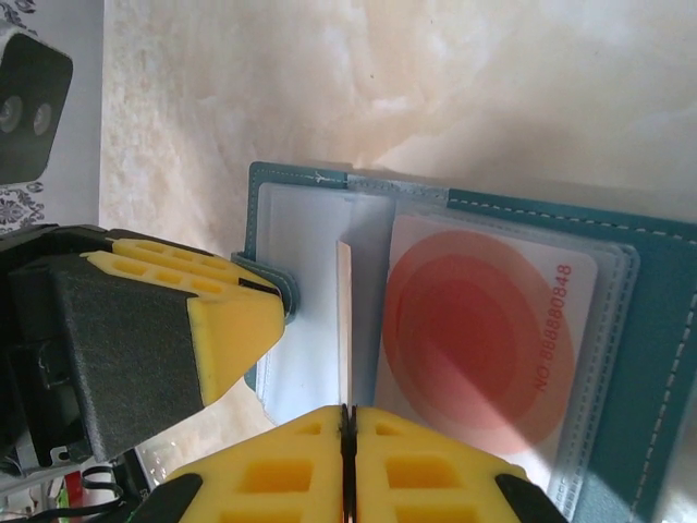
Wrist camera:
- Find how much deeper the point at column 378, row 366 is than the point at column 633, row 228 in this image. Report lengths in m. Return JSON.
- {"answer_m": 0.048}
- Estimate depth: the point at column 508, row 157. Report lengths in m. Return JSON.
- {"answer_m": 0.102}
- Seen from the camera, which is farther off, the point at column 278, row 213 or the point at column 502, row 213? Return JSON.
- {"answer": "point at column 278, row 213"}
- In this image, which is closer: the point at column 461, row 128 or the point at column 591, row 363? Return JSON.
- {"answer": "point at column 591, row 363"}
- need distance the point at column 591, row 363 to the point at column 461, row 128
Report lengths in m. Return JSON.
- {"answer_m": 0.064}
